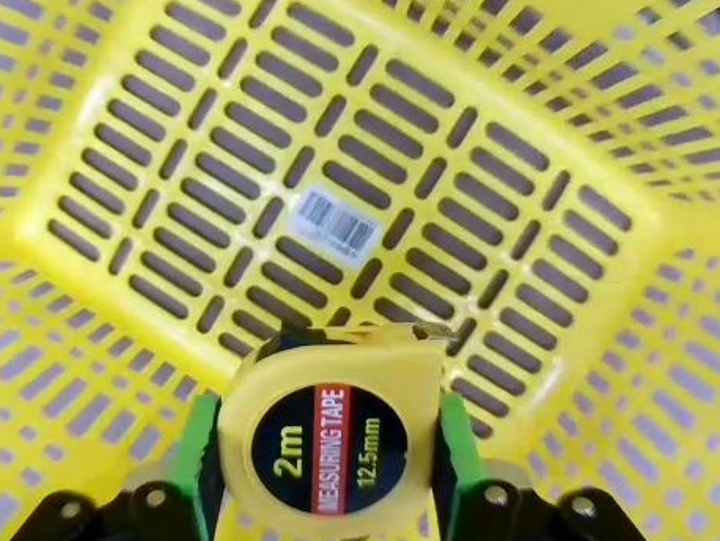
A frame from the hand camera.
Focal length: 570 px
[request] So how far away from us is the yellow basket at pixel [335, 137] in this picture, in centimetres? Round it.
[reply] About 25 centimetres.
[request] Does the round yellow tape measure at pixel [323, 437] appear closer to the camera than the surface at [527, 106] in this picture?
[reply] Yep.
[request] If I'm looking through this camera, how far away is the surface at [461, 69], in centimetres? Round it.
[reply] About 25 centimetres.
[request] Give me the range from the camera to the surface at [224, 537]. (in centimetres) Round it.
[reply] About 19 centimetres.
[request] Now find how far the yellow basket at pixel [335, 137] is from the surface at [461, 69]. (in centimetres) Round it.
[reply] About 7 centimetres.
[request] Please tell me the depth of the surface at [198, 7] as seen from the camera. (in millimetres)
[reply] About 244 millimetres.
